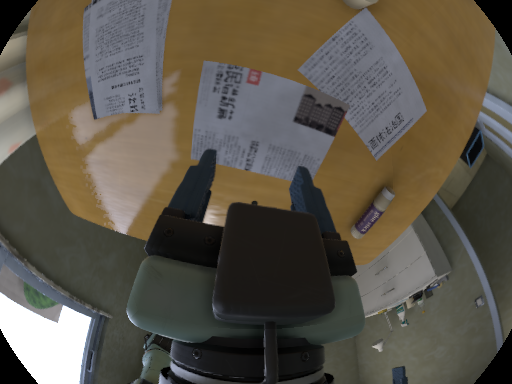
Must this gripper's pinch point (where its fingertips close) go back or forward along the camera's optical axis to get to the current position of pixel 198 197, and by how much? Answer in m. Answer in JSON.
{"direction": "back", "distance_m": 0.059}

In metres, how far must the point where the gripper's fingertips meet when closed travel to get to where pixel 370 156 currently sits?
0.14

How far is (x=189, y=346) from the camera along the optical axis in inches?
1.42

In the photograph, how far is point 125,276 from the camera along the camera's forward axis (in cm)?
80.0

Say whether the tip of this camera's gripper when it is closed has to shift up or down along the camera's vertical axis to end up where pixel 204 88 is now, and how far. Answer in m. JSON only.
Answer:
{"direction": "up", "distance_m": 0.075}

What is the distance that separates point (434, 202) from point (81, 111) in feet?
7.41

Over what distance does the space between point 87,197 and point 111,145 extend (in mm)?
176

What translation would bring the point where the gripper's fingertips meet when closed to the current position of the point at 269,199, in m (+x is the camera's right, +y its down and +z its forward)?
(0.018, 0.029, 0.066)

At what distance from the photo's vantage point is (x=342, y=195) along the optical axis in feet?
0.71

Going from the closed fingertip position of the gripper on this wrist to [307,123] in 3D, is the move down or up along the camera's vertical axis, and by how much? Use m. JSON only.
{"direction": "up", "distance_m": 0.047}

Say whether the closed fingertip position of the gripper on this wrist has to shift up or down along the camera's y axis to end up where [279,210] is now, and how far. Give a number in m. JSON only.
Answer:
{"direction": "down", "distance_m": 0.026}

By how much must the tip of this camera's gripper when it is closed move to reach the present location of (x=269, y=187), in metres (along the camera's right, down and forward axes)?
(0.017, 0.014, 0.054)

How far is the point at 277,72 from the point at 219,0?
0.290 feet

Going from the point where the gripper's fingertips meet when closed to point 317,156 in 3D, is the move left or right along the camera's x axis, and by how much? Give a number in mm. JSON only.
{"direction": "right", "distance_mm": 68}

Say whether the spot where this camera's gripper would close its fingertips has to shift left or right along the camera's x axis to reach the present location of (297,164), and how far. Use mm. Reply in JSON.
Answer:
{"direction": "right", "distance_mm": 46}

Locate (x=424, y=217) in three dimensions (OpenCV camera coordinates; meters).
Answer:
(1.757, 0.266, 1.207)

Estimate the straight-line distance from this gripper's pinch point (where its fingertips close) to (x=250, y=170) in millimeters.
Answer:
39

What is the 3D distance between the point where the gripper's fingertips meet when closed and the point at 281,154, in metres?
0.04

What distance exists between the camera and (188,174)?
111 mm

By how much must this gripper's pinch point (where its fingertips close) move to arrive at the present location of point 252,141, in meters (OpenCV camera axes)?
(-0.003, -0.031, 0.015)
